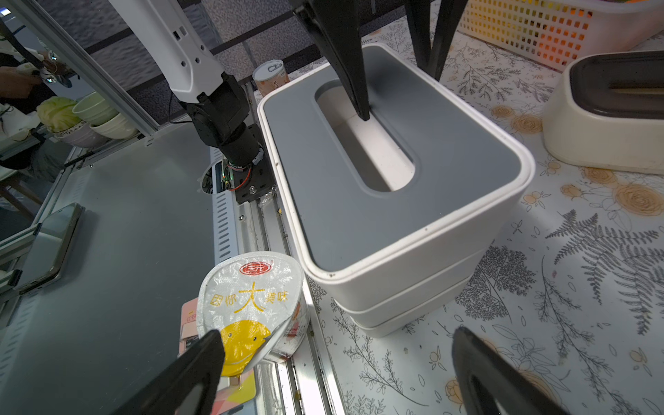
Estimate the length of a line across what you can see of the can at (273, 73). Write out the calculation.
Real size ≈ 7.2 cm
Edges: (256, 84), (284, 67)
Size in pixels = sqrt((284 - 256)^2 + (84 - 67)^2) = 33 px
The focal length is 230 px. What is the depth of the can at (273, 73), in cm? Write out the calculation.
Distance = focal length * real size / size in pixels = 230 * 7.2 / 33 = 50.2 cm
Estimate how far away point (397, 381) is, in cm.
22.5
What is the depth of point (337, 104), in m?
0.20
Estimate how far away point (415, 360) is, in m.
0.23
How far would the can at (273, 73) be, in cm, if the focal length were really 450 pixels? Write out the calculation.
Distance = focal length * real size / size in pixels = 450 * 7.2 / 33 = 98.2 cm
